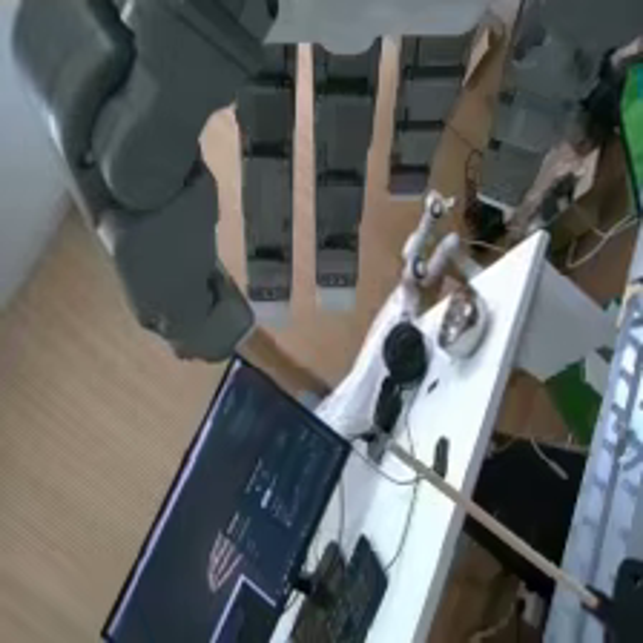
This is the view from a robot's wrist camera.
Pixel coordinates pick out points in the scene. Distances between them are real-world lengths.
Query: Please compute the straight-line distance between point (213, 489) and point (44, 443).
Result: Around 199.9cm, point to point.
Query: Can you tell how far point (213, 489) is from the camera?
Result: The camera is 89.3cm from point (213, 489).
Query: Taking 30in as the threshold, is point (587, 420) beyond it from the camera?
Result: yes
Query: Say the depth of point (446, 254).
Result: Looks like 265.3cm.
